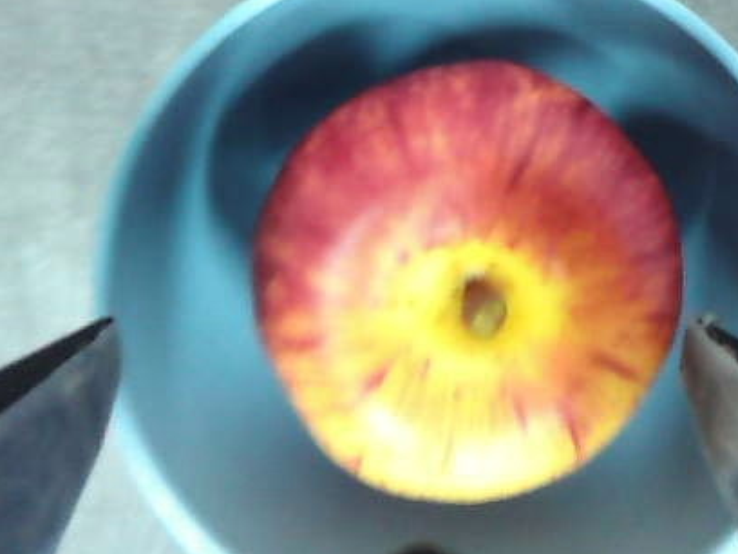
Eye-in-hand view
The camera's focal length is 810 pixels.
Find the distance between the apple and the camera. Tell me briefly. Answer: 0.122 metres from the camera.
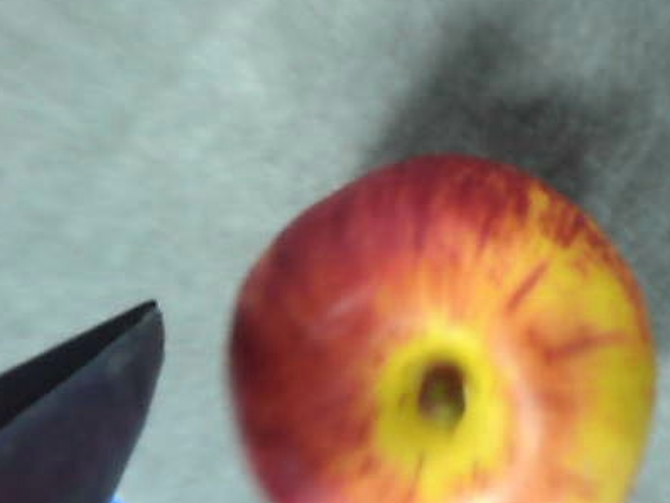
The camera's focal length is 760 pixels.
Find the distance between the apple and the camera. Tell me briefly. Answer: 0.118 metres from the camera.
